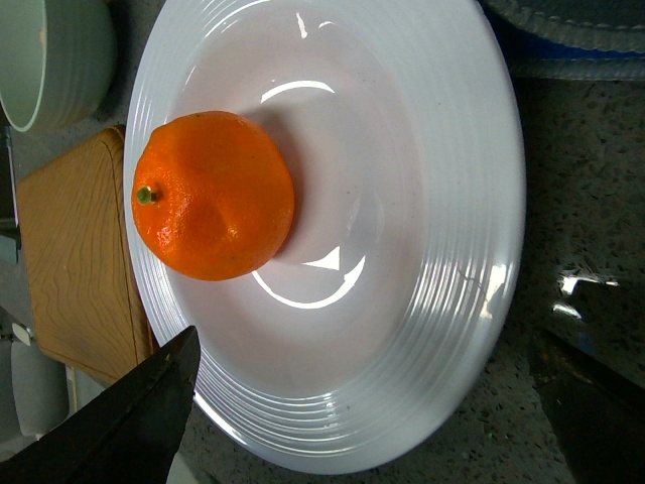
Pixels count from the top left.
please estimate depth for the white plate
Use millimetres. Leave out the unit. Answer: 118
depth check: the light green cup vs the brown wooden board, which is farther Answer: brown wooden board
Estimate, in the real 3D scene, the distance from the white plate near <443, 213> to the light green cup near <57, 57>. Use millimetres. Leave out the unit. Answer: 269
